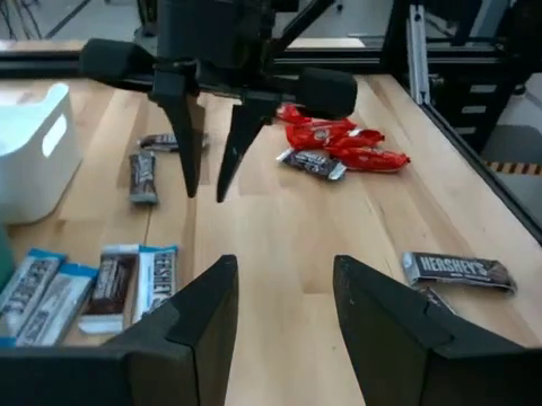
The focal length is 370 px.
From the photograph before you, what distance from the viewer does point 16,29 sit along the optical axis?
3.108m

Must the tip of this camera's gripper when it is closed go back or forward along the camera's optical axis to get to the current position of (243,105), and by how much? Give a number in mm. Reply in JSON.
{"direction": "forward", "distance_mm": 137}

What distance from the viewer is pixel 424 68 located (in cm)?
56.1

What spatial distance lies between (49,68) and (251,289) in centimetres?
50.5

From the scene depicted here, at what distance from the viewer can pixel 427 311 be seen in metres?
0.071

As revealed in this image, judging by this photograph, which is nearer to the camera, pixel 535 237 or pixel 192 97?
pixel 192 97

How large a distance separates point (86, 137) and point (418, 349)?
0.472 meters

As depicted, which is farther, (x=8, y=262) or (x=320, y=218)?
(x=320, y=218)

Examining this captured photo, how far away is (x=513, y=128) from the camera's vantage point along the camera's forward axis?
88.86 inches

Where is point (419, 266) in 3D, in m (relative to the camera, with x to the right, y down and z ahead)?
(0.121, 0.052, 0.304)

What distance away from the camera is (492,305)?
0.295 meters

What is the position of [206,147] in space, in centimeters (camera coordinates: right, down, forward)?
(-7.9, -6.8, 44.1)

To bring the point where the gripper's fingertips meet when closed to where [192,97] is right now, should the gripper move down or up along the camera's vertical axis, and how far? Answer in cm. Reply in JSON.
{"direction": "up", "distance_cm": 9.6}

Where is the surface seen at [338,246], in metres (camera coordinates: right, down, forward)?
(0.060, 0.039, 0.332)

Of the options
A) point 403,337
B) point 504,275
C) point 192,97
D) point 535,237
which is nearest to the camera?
point 403,337

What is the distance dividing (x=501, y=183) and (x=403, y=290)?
1.319ft

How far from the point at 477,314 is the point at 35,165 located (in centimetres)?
38.2

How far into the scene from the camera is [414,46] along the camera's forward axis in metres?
0.566

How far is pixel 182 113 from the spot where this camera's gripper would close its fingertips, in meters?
0.175

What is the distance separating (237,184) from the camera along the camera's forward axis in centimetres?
39.0

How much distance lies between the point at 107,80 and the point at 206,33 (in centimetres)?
9.4

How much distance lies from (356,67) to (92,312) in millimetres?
549

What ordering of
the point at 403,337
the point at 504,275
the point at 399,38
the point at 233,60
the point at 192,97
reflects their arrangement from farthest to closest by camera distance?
the point at 399,38, the point at 504,275, the point at 192,97, the point at 233,60, the point at 403,337

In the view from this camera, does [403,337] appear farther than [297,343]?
No

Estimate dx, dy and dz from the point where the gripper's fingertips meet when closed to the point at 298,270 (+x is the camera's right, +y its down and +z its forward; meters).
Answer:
(0.018, 0.036, 0.200)

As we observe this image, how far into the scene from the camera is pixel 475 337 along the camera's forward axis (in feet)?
0.202

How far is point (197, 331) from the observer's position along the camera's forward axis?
0.062 metres
